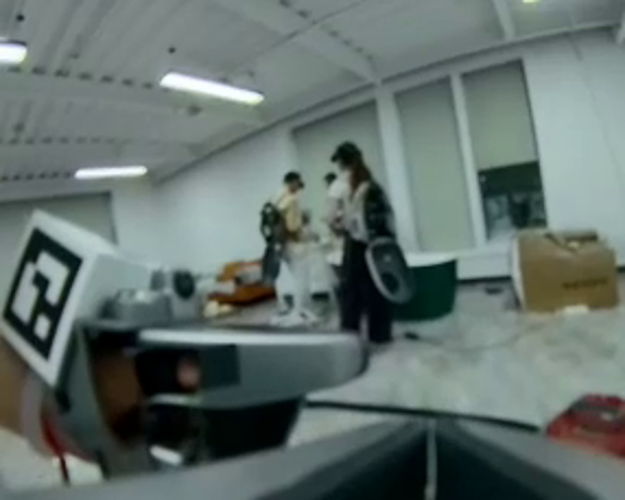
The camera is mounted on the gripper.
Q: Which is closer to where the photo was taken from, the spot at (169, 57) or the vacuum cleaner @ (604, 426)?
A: The vacuum cleaner @ (604, 426).
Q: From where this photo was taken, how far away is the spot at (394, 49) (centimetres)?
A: Around 350.6 cm.
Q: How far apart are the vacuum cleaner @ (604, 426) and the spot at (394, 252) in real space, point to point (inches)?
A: Around 82.9 in.
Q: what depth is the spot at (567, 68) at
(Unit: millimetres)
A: Around 2586 mm.
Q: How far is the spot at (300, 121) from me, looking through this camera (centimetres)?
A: Around 501.5 cm.
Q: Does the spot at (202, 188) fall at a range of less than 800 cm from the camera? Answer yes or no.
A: Yes.
